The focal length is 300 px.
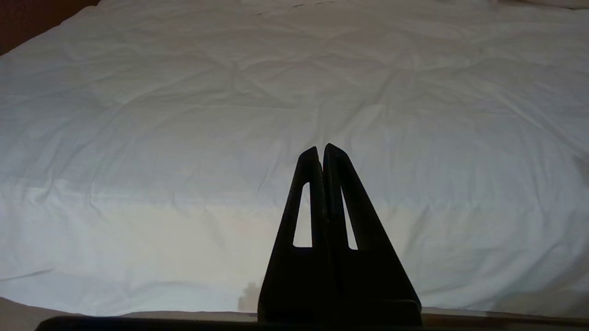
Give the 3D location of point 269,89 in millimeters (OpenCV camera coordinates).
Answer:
(-40, -125, 461)

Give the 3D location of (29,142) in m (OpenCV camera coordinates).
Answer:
(-0.360, -0.039, 0.398)

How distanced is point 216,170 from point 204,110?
115 millimetres

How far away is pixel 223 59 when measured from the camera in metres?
0.55

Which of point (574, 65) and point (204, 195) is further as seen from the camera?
point (574, 65)

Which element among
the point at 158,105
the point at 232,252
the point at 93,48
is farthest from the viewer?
the point at 93,48

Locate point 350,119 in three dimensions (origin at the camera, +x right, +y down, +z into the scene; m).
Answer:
(0.072, -0.068, 0.396)

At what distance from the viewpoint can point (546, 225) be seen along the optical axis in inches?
13.22

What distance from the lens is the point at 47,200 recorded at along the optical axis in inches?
14.77

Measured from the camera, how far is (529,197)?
0.33 metres

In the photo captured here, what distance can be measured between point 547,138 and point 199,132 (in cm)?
44.0

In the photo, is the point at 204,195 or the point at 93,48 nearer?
the point at 204,195

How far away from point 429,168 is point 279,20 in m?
0.52

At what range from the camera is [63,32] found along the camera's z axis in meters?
0.66

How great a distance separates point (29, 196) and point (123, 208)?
128 mm

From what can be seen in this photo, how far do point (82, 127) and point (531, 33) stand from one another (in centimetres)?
80.5

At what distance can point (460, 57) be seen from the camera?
0.53 metres

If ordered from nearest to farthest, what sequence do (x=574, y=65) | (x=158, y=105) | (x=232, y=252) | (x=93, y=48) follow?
(x=232, y=252) → (x=158, y=105) → (x=574, y=65) → (x=93, y=48)

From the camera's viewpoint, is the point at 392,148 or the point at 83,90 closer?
the point at 392,148

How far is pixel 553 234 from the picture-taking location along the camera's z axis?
1.113 feet

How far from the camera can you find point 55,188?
37.1 centimetres

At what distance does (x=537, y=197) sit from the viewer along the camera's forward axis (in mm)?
332

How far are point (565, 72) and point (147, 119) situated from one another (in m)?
0.65
